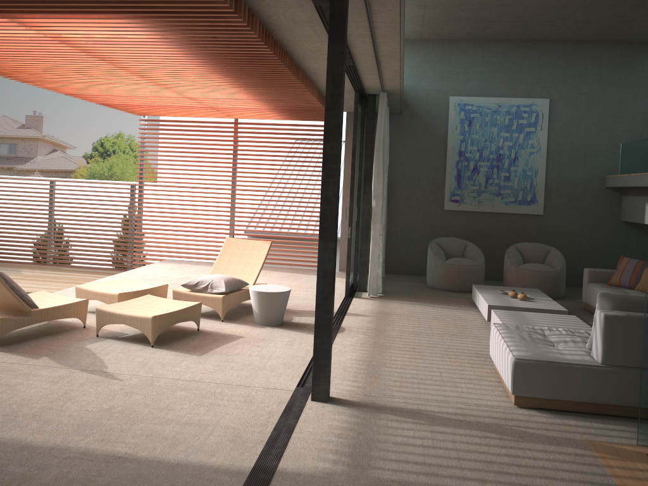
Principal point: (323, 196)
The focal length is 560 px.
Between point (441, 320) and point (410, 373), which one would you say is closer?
point (410, 373)

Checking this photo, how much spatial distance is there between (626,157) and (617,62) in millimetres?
1704

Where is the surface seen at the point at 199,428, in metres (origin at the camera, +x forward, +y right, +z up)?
(3.52, -0.79, -1.47)

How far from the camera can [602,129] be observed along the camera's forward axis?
977 centimetres

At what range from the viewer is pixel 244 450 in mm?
3269

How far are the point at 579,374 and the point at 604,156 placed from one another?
686 cm

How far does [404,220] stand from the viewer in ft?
33.7

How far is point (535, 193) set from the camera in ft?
32.5

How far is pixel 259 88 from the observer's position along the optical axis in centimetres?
723

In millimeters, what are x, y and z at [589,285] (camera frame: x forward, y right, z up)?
(7635, 3625, -1215)

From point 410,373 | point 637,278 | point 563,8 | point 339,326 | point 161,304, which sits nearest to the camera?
point 410,373

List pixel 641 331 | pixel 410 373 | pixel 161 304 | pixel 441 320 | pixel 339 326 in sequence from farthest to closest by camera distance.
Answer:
pixel 441 320, pixel 339 326, pixel 161 304, pixel 410 373, pixel 641 331

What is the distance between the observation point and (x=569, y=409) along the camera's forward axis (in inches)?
158

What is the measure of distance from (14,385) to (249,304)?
133 inches

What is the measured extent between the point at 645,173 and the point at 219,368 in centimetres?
679

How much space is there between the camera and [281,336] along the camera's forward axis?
5.74 meters

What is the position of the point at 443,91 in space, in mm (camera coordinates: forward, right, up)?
(10139, 2163, 1897)

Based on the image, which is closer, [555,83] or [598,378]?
[598,378]

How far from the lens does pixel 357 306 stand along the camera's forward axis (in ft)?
24.0

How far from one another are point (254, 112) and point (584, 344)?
670 centimetres

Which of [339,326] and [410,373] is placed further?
[339,326]

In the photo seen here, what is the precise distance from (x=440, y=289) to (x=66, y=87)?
20.7 ft

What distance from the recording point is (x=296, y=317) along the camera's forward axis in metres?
6.63
